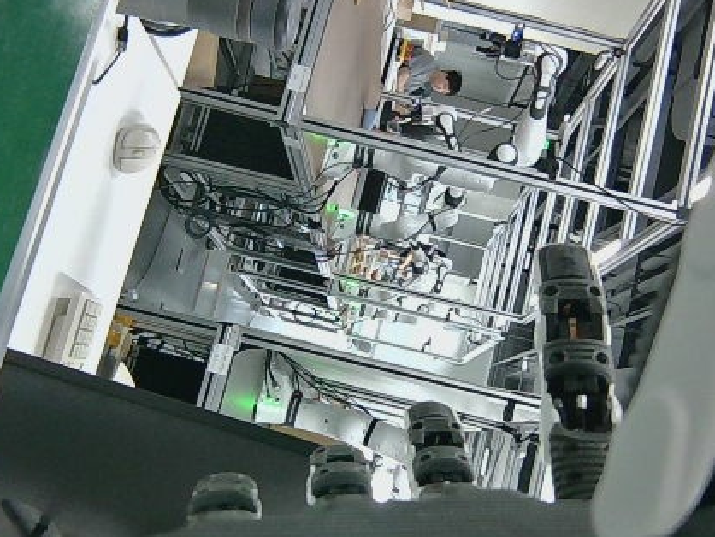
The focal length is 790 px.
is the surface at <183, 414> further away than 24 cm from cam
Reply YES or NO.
YES
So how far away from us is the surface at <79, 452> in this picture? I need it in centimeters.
51 cm.
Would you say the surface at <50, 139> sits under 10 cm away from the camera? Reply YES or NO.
NO
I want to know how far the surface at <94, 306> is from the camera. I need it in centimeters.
Somewhere near 106 cm.
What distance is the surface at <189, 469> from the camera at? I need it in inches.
Maybe 19 in.
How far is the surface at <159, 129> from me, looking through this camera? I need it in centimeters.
Approximately 121 cm.
